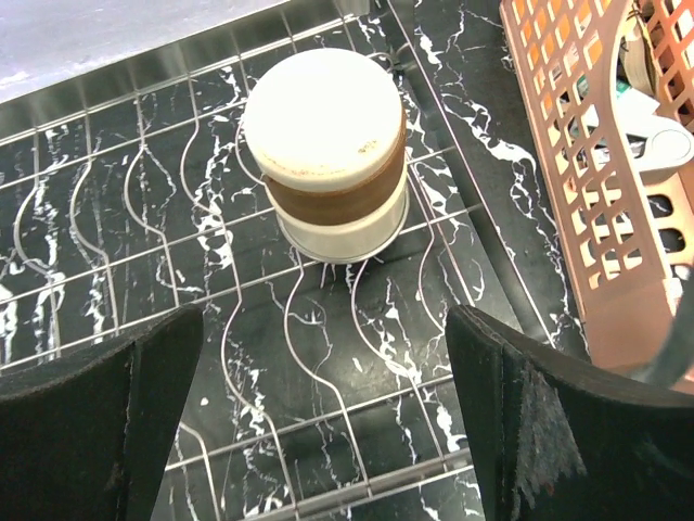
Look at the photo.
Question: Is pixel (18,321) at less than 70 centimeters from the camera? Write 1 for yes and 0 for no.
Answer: 1

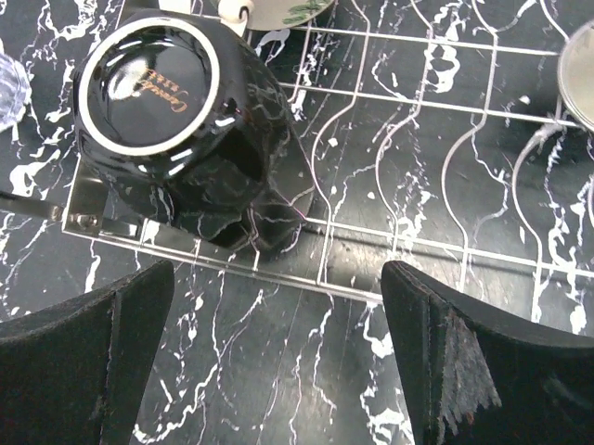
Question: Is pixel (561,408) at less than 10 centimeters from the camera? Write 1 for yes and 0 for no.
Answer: 1

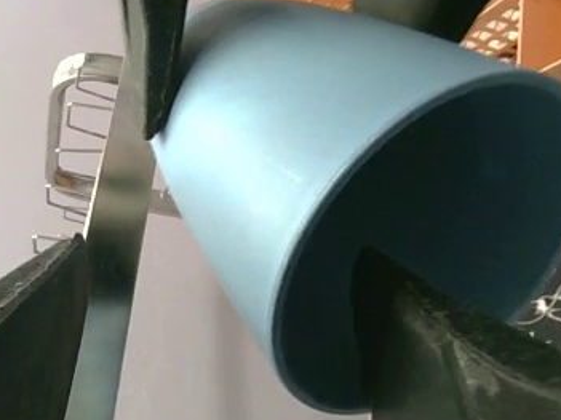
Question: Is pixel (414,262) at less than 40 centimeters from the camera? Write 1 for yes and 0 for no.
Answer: 1

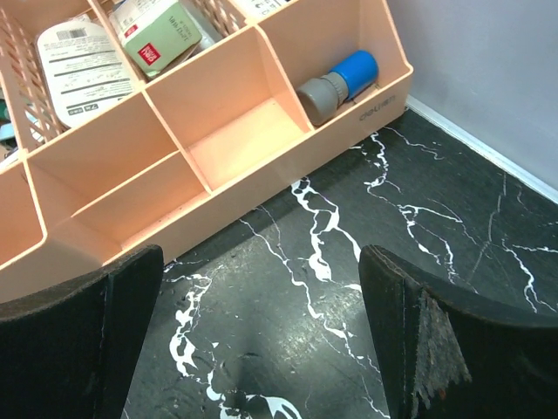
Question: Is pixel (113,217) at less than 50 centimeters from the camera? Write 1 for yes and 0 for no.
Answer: 1

